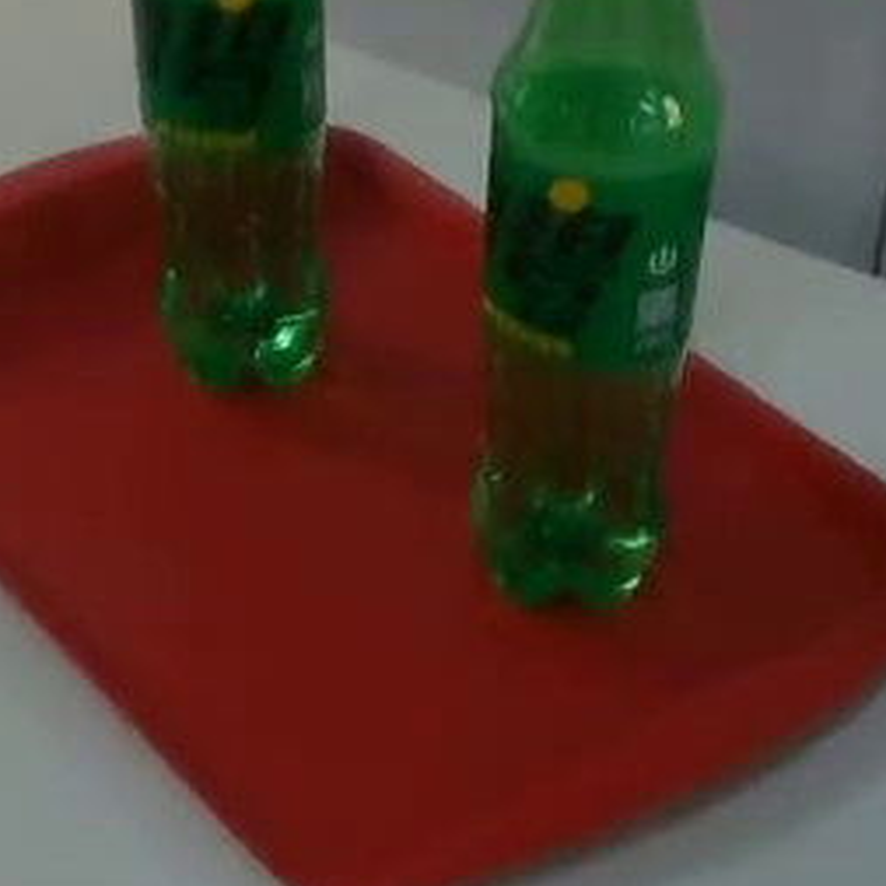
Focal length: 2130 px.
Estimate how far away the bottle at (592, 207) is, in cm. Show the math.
Real size ≈ 5.9 cm
Opposite edges: (488, 201), (704, 214)
Size in pixels = sqrt((704 - 488)^2 + (214 - 201)^2) = 216 px
Distance from the camera = focal length * real size / size in pixels = 2130 * 5.9 / 216 = 58.2 cm
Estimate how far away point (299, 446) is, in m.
0.729
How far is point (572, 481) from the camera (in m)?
0.631
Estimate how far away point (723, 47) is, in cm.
82.1
